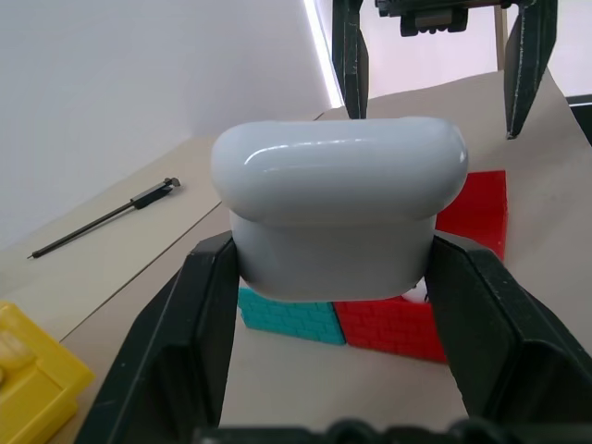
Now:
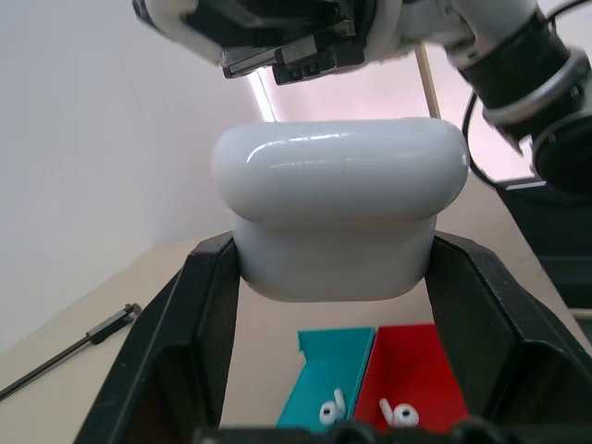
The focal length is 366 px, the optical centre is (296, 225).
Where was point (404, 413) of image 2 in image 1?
hidden
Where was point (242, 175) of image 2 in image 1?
moved
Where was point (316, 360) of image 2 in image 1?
hidden
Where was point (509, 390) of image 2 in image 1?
on the gripper
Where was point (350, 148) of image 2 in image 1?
moved
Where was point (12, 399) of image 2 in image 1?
[69, 245]
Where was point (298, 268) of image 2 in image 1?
moved
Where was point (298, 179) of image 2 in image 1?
moved
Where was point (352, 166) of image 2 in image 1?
moved
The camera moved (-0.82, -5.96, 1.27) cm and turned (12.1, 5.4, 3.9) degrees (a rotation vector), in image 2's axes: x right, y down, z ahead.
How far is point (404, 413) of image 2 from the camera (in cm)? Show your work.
In image 1: hidden, so can't triangulate
Estimated depth ~ 22.7 cm
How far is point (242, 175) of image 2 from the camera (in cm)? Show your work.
In image 1: it moved, so can't triangulate
Estimated depth ~ 7.2 cm
